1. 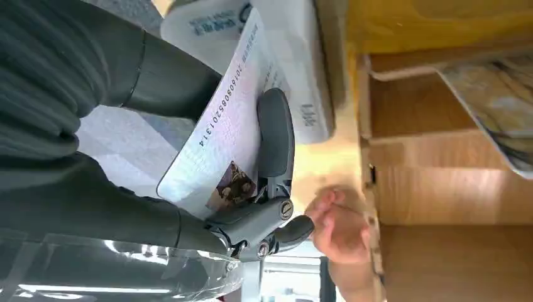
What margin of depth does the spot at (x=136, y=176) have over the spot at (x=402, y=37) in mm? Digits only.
2208
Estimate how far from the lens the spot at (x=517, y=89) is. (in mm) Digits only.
80
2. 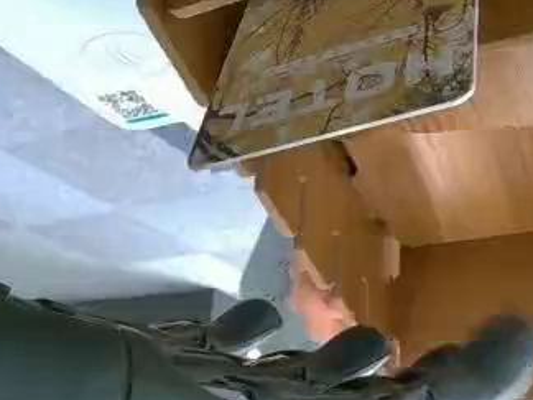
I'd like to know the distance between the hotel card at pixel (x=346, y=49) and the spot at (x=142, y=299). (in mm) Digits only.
3423
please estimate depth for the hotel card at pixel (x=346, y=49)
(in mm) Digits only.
130
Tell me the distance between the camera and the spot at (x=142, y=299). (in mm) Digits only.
3467
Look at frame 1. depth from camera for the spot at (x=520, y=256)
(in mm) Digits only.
174
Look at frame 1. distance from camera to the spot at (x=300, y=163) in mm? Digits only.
309
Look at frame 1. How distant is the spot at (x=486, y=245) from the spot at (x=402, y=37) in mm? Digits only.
163
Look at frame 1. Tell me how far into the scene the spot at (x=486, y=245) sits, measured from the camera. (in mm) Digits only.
184
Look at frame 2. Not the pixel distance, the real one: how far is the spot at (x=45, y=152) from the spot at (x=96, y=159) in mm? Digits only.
151
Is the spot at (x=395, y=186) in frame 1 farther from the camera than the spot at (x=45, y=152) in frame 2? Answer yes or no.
no
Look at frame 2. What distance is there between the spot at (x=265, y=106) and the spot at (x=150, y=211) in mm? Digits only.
2509
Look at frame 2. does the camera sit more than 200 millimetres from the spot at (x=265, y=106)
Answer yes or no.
no
